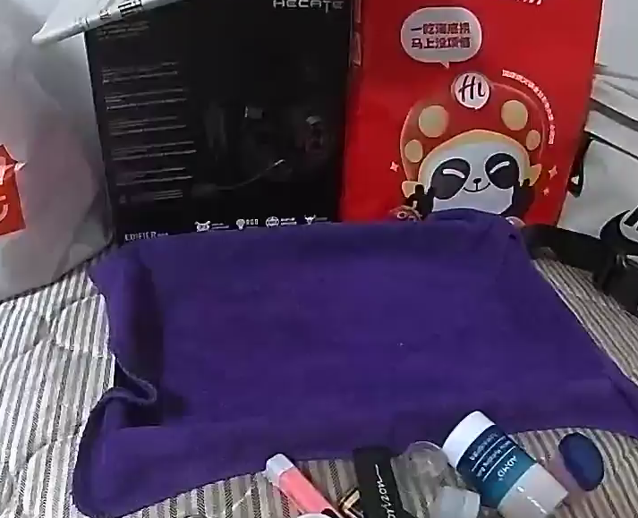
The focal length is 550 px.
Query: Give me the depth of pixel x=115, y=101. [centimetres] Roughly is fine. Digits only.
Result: 41
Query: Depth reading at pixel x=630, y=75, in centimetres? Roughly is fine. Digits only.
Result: 47
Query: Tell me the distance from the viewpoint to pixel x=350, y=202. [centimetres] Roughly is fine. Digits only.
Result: 50
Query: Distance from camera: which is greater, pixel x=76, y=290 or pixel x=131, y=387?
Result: pixel x=76, y=290
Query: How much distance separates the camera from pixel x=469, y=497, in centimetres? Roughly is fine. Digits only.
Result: 27
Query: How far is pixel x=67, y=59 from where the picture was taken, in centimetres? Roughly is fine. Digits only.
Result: 42
